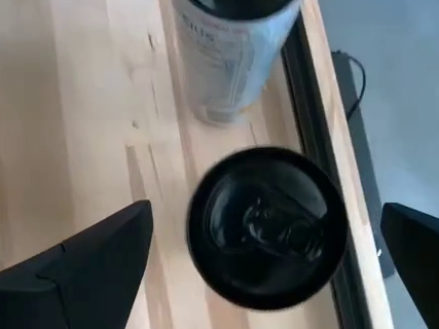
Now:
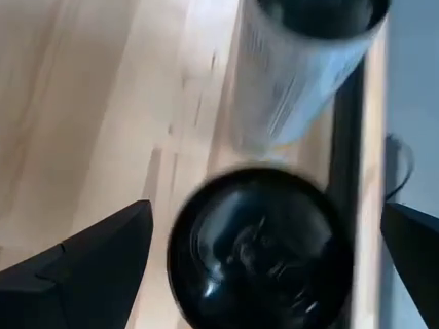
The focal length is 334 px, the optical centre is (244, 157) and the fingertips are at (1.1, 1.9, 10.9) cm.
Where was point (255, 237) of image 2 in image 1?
[258, 213]
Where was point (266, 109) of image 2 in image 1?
[223, 83]
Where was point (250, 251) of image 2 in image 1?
[258, 226]
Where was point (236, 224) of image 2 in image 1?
[240, 206]
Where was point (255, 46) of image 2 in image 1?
[195, 33]
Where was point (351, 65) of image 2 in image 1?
[290, 22]
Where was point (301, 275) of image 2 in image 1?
[306, 233]
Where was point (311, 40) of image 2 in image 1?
[248, 20]
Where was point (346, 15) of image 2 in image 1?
out of view
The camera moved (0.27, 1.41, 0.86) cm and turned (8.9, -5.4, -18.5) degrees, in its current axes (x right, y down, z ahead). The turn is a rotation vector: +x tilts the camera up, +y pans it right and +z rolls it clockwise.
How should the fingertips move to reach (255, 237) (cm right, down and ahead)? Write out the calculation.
Match in image 1: (258, 213)
Lens distortion: small
With the camera's turn undone = (258, 213) rotated by (-8.9, 5.4, 18.5) degrees = (262, 275)
Parallax in y = 275 - 237 = 38 px
Pixels from centre = 275 - 157 = 118 px
Depth = (focal length * move down - pixels from centre * move ahead) / parallax = (334 * 1.41 - 118 * 0.86) / 38 = (470.94 - 101.48) / 38 = 369.46 / 38 = 9.7 cm
Right of the camera = (x - centre x) * depth / focal length = (255 - 244) * 9.7 / 334 = 0.3 cm
Down from the camera = (y - centre y) * depth / focal length = (237 - 157) * 9.7 / 334 = 2.3 cm
From the fingertips = (right, down, depth) - fingertips = (0.3, 2.3, 9.7) - (1.1, 1.9, 10.9) = (-0.8, 0.4, -1.2) cm
Would closing now pinch that exact spot? yes
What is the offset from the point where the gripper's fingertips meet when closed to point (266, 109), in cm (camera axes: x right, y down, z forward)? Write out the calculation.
Match in image 1: (223, 83)
Lens distortion: small
With the camera's turn undone = (223, 83) rotated by (-8.9, 5.4, 18.5) degrees = (270, 137)
Parallax in y = 137 - 109 = 28 px
Pixels from centre = 137 - 157 = -20 px
Depth = (focal length * move down - pixels from centre * move ahead) / parallax = (334 * 1.41 - (-20) * 0.86) / 28 = (470.94 - (-17.2)) / 28 = 488.14 / 28 = 17.4 cm
Right of the camera = (x - centre x) * depth / focal length = (266 - 244) * 17.4 / 334 = 1.1 cm
Down from the camera = (y - centre y) * depth / focal length = (109 - 157) * 17.4 / 334 = -2.5 cm
From the fingertips = (right, down, depth) - fingertips = (1.1, -2.5, 17.4) - (1.1, 1.9, 10.9) = (0.0, -4.4, 6.5) cm
Would closing now pinch that exact spot? no
